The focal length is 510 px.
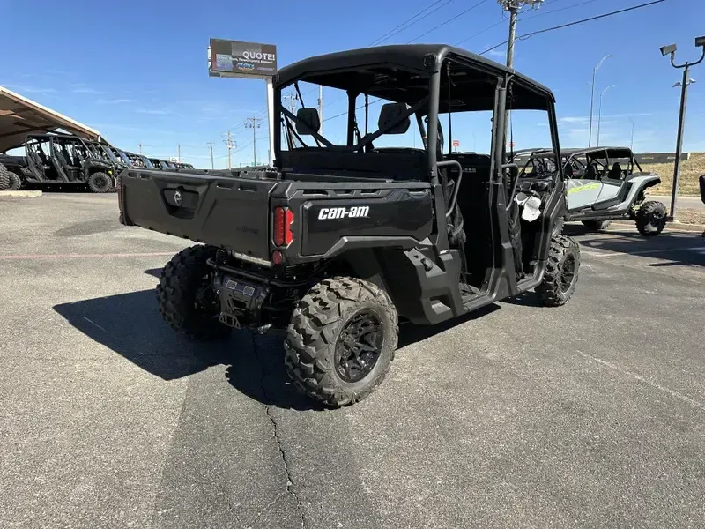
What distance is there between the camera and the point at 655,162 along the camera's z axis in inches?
2234

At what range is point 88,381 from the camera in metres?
3.67

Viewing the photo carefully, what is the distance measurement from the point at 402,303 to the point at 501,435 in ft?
3.81

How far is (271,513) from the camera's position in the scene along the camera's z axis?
2383mm

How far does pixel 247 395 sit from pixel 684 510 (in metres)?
2.58

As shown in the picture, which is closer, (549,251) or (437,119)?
(437,119)

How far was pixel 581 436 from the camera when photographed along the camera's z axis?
10.3 feet

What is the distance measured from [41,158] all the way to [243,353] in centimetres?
1872

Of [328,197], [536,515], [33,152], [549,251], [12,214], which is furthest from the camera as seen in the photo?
[33,152]

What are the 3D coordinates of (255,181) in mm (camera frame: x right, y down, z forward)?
(-547, -467, 2879)

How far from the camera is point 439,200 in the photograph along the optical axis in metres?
3.75

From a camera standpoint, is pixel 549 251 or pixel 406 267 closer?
pixel 406 267

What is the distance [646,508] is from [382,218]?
2060 mm

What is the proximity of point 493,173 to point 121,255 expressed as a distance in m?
6.05

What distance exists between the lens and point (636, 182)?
39.2 feet

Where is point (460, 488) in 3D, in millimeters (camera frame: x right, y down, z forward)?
(547, 1136, 2598)

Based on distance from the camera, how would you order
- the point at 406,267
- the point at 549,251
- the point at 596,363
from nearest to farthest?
the point at 406,267
the point at 596,363
the point at 549,251

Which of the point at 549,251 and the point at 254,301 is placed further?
the point at 549,251

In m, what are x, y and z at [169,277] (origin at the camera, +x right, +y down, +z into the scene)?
(-1.49, 0.10, 4.19)

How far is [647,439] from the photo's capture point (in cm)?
311

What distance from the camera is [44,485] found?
2.51 meters

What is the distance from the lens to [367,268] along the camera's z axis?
3.66m

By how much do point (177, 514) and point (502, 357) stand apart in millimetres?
2928
